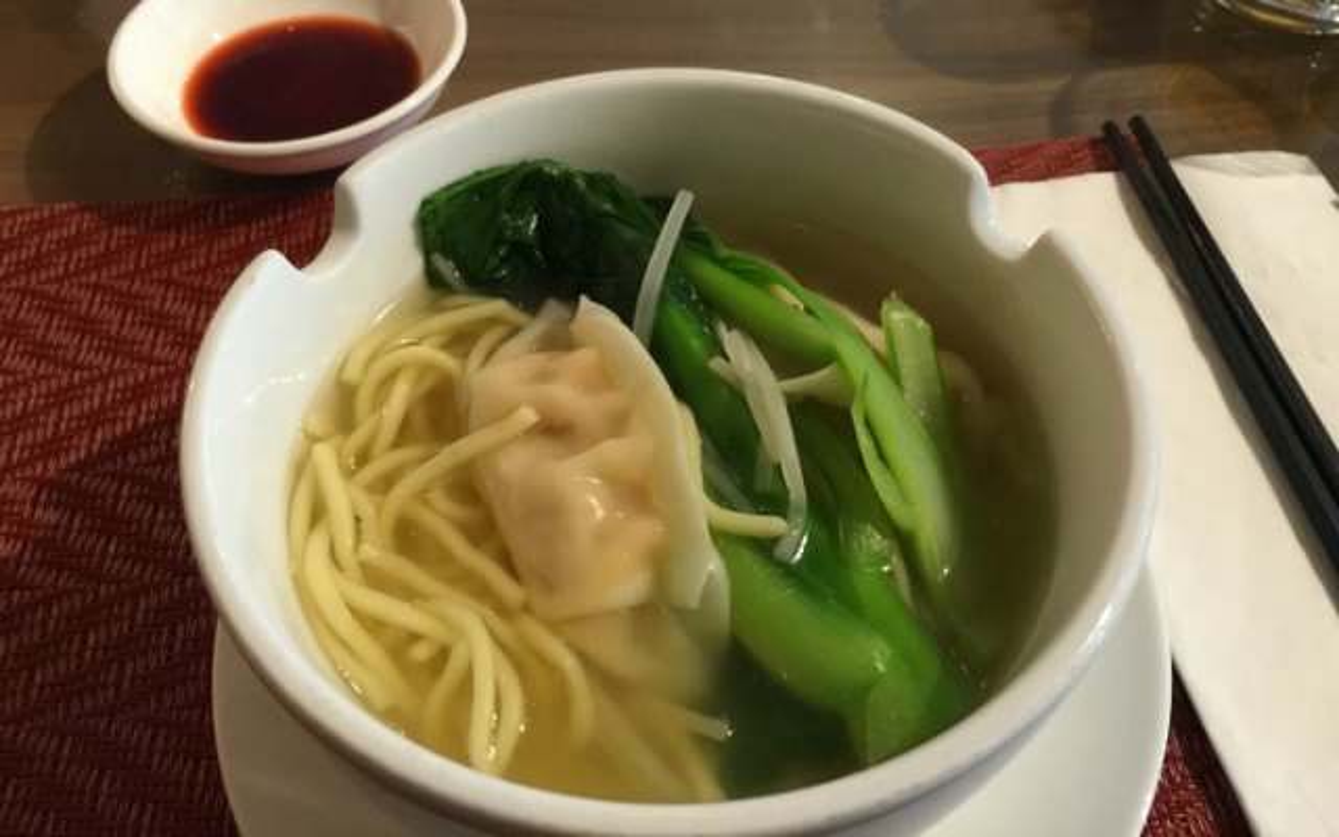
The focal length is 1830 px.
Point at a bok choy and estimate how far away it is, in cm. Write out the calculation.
Pixel: (850, 471)
Edges: (532, 162), (976, 697)
Apparent size = √((976 - 532)² + (697 - 162)²) = 695 px
True size ≈ 11.8 cm
Depth = focal length · true size / apparent size = 1830 · 11.8 / 695 = 31.1 cm
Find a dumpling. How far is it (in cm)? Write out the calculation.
Pixel: (597, 480)
Edges: (538, 321), (655, 635)
Apparent size = √((655 - 538)² + (635 - 321)²) = 335 px
True size ≈ 5.6 cm
Depth = focal length · true size / apparent size = 1830 · 5.6 / 335 = 30.6 cm
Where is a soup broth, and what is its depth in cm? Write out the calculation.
Pixel: (534, 653)
Edges: (308, 603), (1049, 528)
Apparent size = √((1049 - 308)² + (603 - 528)²) = 745 px
True size ≈ 12.0 cm
Depth = focal length · true size / apparent size = 1830 · 12.0 / 745 = 29.5 cm
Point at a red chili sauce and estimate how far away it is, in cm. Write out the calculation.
Pixel: (298, 78)
Edges: (185, 101), (417, 57)
Apparent size = √((417 - 185)² + (101 - 57)²) = 236 px
True size ≈ 5.6 cm
Depth = focal length · true size / apparent size = 1830 · 5.6 / 236 = 43.4 cm
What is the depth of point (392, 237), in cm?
31.7
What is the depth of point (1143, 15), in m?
0.50
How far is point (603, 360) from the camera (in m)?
0.32
